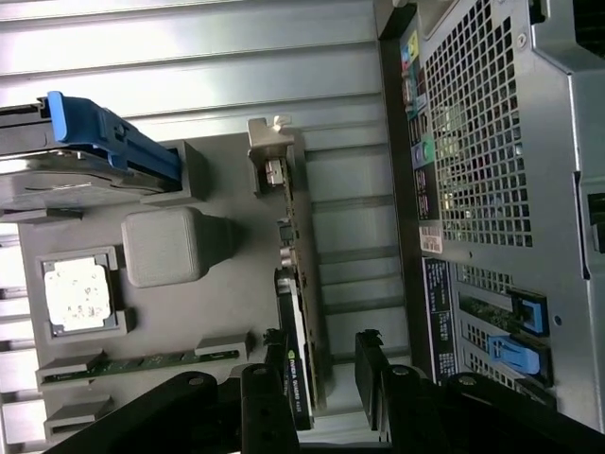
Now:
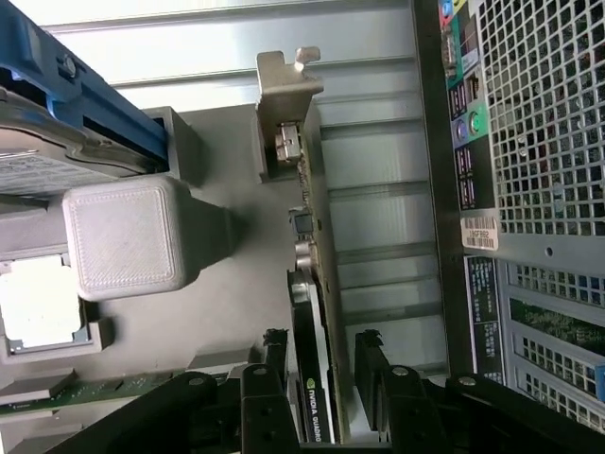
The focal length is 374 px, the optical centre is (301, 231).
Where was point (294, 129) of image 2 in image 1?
[278, 162]
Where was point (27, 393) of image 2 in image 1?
[68, 367]
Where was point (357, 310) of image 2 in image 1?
[336, 302]
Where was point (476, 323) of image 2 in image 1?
[432, 313]
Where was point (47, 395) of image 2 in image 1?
[84, 369]
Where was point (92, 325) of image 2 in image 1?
[118, 313]
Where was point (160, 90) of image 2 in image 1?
[173, 120]
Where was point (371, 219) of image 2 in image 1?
[347, 227]
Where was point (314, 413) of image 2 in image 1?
[294, 377]
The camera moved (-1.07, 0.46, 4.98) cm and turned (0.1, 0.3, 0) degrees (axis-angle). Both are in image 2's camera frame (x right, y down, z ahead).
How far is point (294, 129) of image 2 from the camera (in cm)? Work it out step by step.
Same point in image 1: (278, 162)
Lens distortion: small
Without the rotation = (278, 162) rotated by (-0.1, -0.3, 0) degrees = (276, 163)
Parallax in y = 163 - 129 = 34 px
Pixels from centre = 163 - 231 = -68 px
Depth = (focal length × move down - pixels from centre × move ahead) / parallax = (374 × 0.46 - (-68) × 4.98) / 34 = (172.04 - (-338.64)) / 34 = 510.68 / 34 = 15.0 cm
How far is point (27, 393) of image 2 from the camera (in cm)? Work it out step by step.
Same point in image 1: (68, 367)
Lens distortion: small
Without the rotation = (68, 367) rotated by (-0.1, -0.3, 0) degrees = (65, 368)
Parallax in x = 65 - 27 = 38 px
Pixels from centre = 65 - 301 = -236 px
Depth = (focal length × move right - pixels from centre × move ahead) / parallax = (374 × (-1.07) - (-236) × 4.98) / 38 = (-400.18 - (-1175.28)) / 38 = 775.1 / 38 = 20.4 cm
